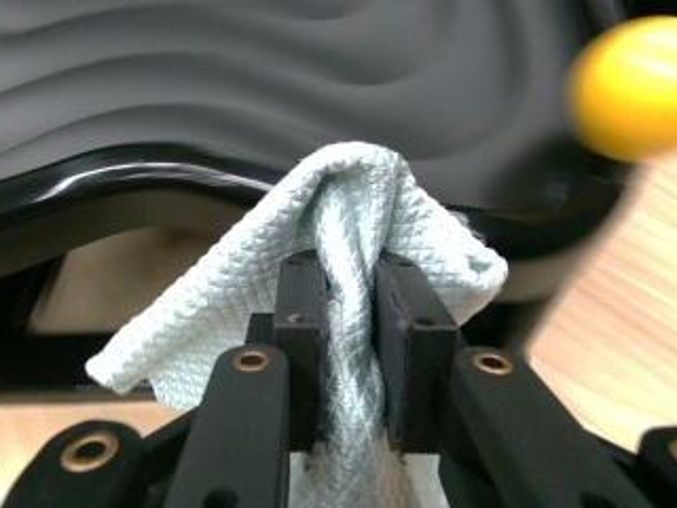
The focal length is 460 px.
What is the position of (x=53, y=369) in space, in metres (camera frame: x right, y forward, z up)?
(-0.130, 0.199, -0.053)

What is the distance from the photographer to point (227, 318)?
9.0 centimetres

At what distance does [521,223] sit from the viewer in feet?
0.457

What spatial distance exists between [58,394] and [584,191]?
0.725 ft

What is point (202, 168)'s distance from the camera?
119 mm

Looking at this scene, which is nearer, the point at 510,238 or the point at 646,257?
the point at 510,238

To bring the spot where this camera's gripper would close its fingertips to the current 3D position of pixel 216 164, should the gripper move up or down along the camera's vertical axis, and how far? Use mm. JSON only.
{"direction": "up", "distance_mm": 31}

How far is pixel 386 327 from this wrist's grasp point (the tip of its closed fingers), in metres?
0.034

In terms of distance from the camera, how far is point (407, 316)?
0.072 m

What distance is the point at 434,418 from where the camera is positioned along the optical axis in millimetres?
74

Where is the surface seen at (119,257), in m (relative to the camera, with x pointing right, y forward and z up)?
(-0.121, 0.244, -0.002)

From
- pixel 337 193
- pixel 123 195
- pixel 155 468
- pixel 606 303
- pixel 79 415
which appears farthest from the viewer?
pixel 606 303

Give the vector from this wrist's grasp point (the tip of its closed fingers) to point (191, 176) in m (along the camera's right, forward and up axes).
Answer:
(-0.038, 0.005, 0.027)

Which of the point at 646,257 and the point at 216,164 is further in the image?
the point at 646,257

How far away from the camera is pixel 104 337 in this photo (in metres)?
0.211

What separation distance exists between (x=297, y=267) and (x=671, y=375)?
0.205m

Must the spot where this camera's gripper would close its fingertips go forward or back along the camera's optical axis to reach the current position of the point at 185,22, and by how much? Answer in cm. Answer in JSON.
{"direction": "forward", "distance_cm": 5.3}

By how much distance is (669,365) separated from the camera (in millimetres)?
217

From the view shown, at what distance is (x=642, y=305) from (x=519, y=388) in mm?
215

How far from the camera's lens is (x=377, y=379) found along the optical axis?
0.273 ft

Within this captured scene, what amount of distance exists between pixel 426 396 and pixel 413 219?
1.37 inches

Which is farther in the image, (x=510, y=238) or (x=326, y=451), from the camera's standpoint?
(x=510, y=238)

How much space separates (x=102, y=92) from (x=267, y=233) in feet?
0.331

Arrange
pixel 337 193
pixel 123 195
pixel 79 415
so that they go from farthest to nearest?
1. pixel 79 415
2. pixel 123 195
3. pixel 337 193

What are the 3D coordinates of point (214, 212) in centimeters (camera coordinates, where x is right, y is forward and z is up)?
(-3.3, 12.1, 1.1)

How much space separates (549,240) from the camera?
0.141 metres

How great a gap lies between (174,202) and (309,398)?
71mm
